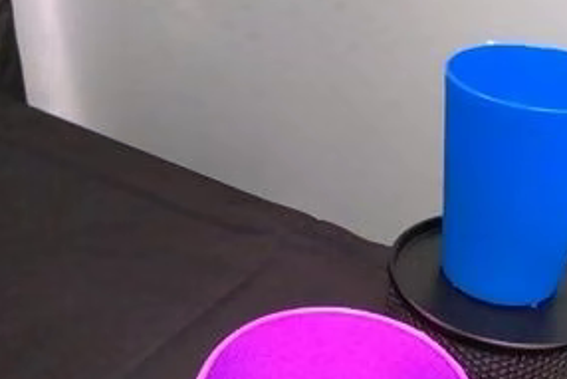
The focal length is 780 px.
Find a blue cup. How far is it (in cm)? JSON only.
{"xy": [538, 116], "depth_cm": 23.9}
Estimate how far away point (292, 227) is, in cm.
49.3
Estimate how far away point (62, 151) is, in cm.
57.3
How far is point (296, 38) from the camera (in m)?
0.821
